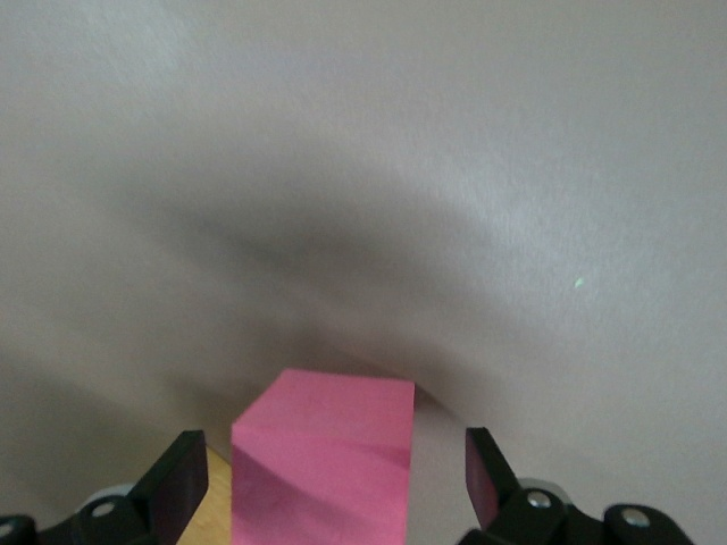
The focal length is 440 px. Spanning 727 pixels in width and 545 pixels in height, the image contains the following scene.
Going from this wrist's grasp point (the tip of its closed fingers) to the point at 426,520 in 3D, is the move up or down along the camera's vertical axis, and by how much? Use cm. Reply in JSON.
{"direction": "down", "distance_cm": 5.1}

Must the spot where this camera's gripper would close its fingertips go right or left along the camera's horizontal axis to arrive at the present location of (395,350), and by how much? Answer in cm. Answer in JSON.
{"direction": "right", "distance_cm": 2.4}

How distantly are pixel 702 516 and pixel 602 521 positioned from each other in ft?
0.41

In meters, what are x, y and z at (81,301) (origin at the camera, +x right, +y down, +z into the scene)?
(-0.133, 0.013, 0.204)

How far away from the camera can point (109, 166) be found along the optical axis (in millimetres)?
194

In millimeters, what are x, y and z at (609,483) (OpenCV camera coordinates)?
(103, 89, 184)

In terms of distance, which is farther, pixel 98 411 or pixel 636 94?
pixel 98 411

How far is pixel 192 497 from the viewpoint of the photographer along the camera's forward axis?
0.14m

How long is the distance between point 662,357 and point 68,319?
262mm

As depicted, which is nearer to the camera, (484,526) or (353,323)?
(484,526)

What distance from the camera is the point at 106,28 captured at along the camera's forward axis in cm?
18.7

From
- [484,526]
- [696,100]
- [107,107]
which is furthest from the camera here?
[107,107]

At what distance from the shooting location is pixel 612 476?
184mm

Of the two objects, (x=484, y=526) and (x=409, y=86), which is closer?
(x=484, y=526)

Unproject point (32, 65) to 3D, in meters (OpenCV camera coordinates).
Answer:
(-0.148, -0.093, 0.193)

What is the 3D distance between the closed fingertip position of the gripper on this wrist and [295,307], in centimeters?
5.7

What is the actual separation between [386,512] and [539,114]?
15.4cm

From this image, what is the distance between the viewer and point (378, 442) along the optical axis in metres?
0.13

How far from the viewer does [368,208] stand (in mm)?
183

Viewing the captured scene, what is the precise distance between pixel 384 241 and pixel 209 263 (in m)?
0.08

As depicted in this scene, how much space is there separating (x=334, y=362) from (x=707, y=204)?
6.34 inches

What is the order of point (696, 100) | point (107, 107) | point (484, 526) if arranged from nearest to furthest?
point (484, 526) → point (696, 100) → point (107, 107)

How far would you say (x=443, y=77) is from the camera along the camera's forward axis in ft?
0.57

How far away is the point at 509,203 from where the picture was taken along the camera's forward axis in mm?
176

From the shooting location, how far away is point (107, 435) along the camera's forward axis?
21.1 cm

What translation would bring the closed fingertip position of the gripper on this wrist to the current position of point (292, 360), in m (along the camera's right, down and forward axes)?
(-0.022, -0.022, 0.031)

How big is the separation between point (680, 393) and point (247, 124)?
21.0 centimetres
